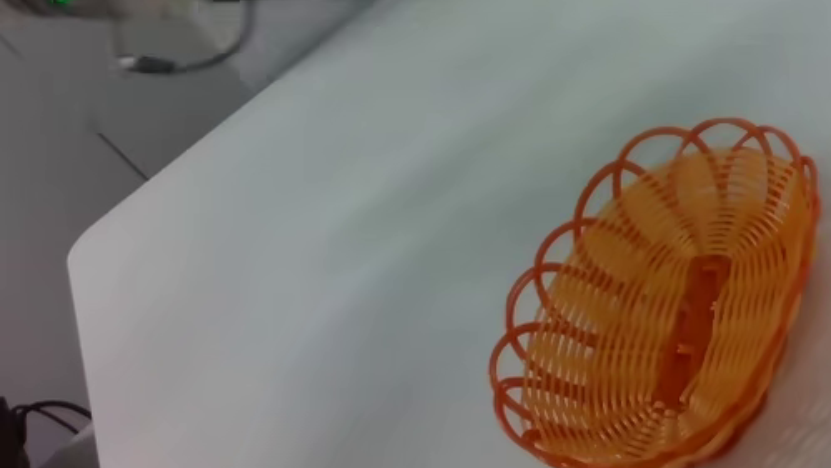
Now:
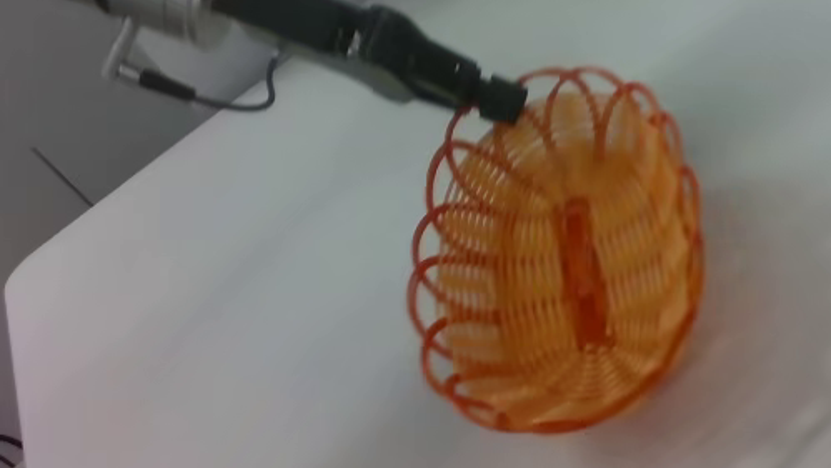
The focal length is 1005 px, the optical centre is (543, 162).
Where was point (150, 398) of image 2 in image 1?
[214, 363]
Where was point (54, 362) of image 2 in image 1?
[119, 329]
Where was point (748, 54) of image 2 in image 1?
[802, 17]
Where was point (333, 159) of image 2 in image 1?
[385, 129]
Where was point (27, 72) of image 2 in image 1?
[82, 48]
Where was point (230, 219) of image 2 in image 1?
[286, 189]
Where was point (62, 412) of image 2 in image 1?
[128, 377]
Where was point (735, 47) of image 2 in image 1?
[788, 10]
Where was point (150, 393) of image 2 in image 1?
[214, 359]
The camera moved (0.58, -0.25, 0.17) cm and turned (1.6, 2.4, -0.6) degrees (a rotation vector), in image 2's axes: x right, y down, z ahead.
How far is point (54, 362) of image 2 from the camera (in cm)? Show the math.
Match in image 1: (119, 329)
Lens distortion: small
Corrected for the turn = (119, 329) rotated by (-1.6, -2.4, 0.6) degrees = (64, 357)
Disparity in x = 64 − 54 = 10 px
Pixels from centre = 64 − 543 = -479 px
Depth = (focal length × move right − pixels from centre × move ahead) / disparity = (1005 × 0.58 − (-479) × 0.17) / 10 = (582.9 − (-81.43)) / 10 = 664.33 / 10 = 66.4 cm
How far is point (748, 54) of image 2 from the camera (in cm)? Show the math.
Match in image 1: (802, 17)
Lens distortion: small
Corrected for the turn = (802, 17) rotated by (-1.6, -2.4, 0.6) degrees = (758, 49)
Disparity in x = 758 − 748 = 10 px
Pixels from centre = 758 − 543 = 215 px
Depth = (focal length × move right − pixels from centre × move ahead) / disparity = (1005 × 0.58 − 215 × 0.17) / 10 = (582.9 − 36.55) / 10 = 546.35 / 10 = 54.6 cm
